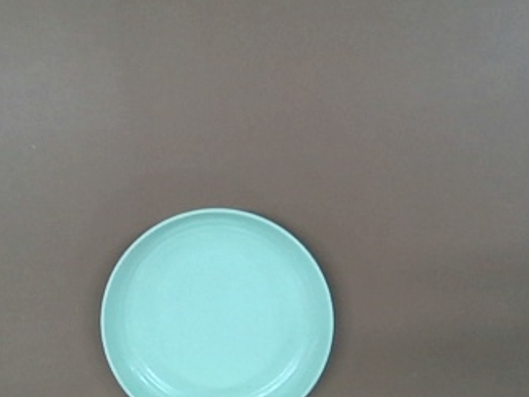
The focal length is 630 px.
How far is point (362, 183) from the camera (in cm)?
54.2
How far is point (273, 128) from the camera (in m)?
0.539
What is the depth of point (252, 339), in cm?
55.3
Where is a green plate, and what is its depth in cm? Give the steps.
Position in the image: (218, 318)
Edge pixels: (102, 321), (333, 321)
Apparent span = 333 - 102 = 231 px
Physical span ≈ 19.8 cm
Distance from the camera = focal length × physical span / apparent span = 630 × 19.8 / 231 = 54.0 cm
